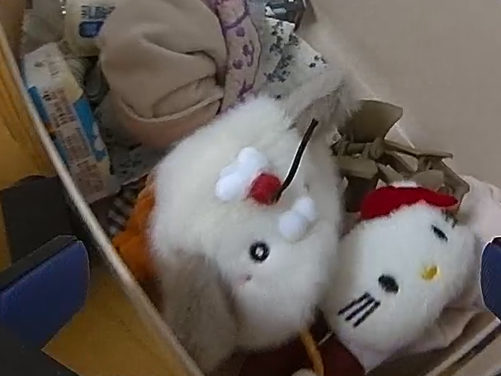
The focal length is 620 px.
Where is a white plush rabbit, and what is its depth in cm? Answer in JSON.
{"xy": [244, 249], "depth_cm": 18.7}
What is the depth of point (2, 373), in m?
0.06
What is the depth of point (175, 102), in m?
0.26
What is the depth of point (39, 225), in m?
0.27
